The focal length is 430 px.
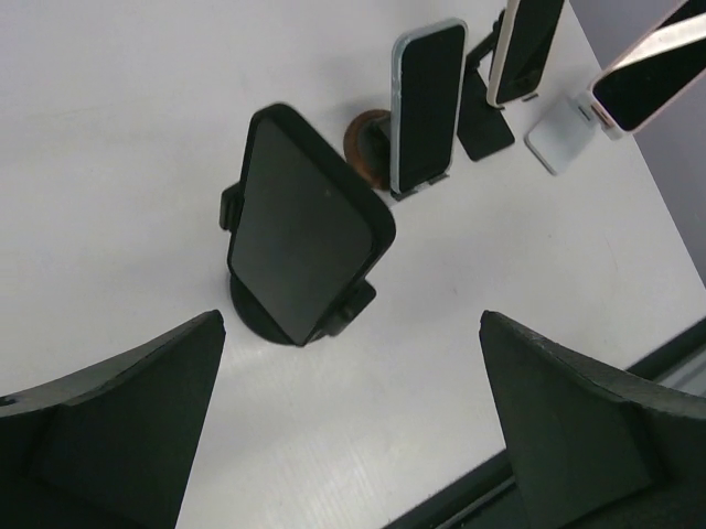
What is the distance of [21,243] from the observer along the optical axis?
0.34m

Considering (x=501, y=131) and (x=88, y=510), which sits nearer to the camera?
(x=88, y=510)

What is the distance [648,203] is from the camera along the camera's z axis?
23.22 inches

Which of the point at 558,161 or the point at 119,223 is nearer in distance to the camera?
the point at 119,223

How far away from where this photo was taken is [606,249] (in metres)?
0.55

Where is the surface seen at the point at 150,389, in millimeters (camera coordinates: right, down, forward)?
(-46, 27, 97)

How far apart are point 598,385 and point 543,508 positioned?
0.04 m

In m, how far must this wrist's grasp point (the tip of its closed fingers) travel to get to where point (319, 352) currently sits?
0.26

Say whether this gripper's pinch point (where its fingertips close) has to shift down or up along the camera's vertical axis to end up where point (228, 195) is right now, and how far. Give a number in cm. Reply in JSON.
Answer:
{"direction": "up", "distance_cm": 5.6}

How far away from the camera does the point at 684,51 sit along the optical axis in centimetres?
45.6

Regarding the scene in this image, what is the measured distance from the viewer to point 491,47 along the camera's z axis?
46.2 cm

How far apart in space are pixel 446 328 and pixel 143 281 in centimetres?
29.0

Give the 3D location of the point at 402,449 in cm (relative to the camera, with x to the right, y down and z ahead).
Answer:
(4.4, 16.8, 40.7)

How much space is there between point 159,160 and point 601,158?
54.6 centimetres

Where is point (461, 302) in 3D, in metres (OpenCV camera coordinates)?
(0.113, 0.033, 0.461)

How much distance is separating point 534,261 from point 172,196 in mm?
395

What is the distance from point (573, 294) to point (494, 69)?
273 mm

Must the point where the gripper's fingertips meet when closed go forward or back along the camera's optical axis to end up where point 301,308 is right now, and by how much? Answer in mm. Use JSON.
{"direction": "forward", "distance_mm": 90}

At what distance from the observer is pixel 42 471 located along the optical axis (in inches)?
2.54

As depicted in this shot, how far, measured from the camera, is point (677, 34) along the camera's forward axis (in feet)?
1.49

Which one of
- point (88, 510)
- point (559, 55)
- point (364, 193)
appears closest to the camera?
point (88, 510)

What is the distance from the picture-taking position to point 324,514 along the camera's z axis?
0.37 meters

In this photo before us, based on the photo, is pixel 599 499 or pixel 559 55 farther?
pixel 559 55

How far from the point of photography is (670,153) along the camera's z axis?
617 millimetres

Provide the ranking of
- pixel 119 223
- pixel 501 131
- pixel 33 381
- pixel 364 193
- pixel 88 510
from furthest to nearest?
pixel 501 131 → pixel 119 223 → pixel 33 381 → pixel 364 193 → pixel 88 510

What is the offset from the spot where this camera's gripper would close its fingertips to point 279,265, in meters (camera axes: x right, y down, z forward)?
(-0.038, -0.021, 0.079)

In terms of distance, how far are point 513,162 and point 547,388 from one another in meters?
0.48
